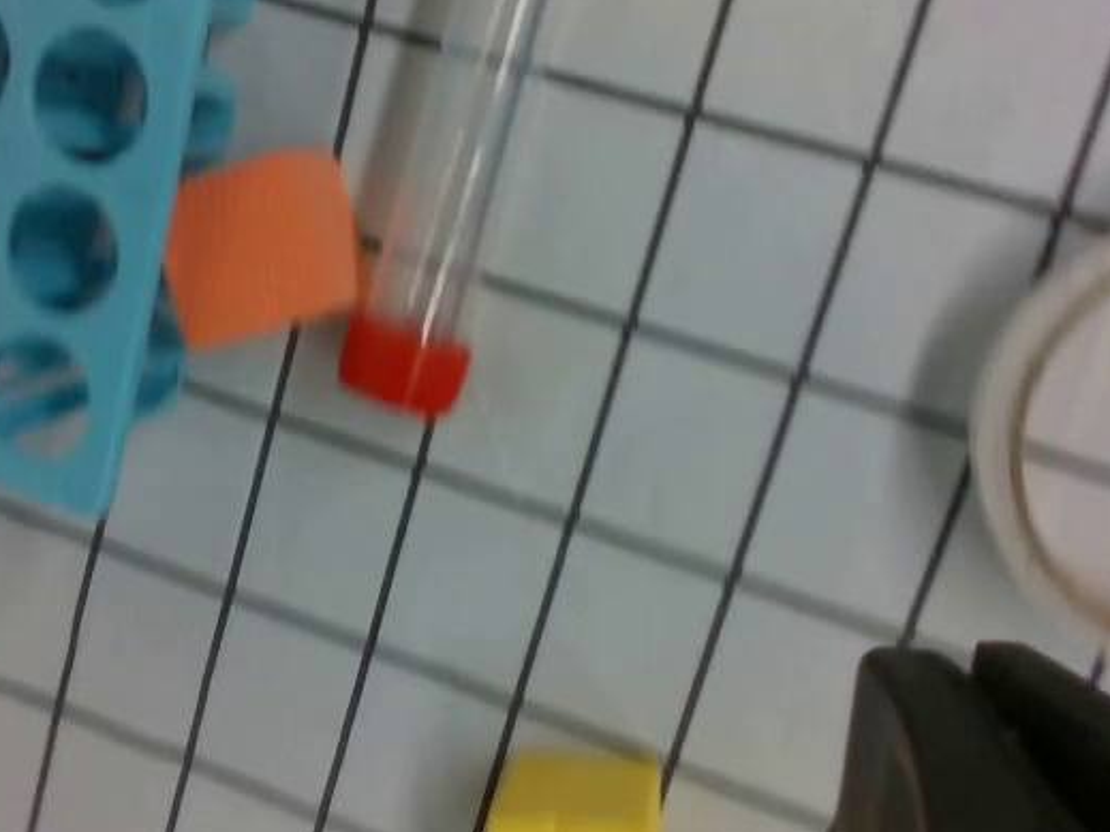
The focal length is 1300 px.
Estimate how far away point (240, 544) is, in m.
0.327
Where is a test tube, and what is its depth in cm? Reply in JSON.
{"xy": [405, 356], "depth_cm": 29.1}
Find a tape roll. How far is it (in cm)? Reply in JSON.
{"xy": [1100, 272], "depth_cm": 24.0}
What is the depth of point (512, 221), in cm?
29.9
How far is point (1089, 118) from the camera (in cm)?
26.5
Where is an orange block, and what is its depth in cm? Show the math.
Location: (264, 249)
Opposite edges: (168, 271), (353, 220)
Apparent span = sqrt((353 - 168)**2 + (271 - 220)**2) = 192 px
True span ~ 4.5 cm
Depth = focal length * true span / apparent span = 1300 * 4.5 / 192 = 30.5 cm
